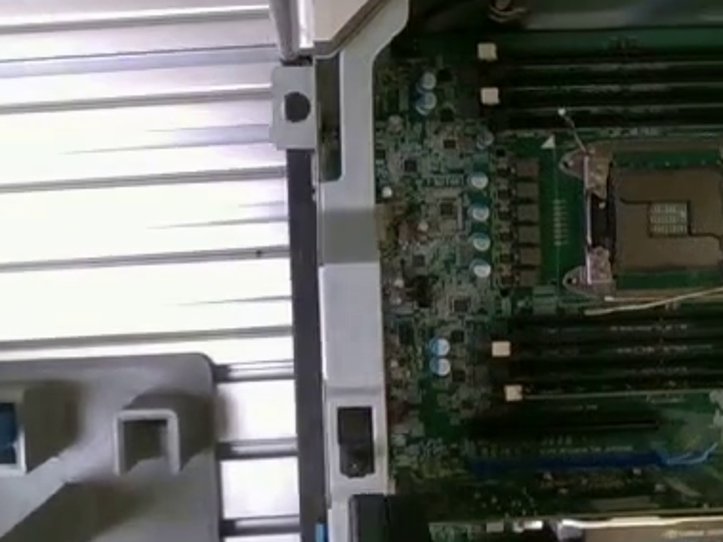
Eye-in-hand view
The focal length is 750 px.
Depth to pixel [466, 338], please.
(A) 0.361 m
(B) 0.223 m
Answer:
A
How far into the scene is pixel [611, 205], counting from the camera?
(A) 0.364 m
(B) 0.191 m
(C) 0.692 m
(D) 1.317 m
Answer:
A
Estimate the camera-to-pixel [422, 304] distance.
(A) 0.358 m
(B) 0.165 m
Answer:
A
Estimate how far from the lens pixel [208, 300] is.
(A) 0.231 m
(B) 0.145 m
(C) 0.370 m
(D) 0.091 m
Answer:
C
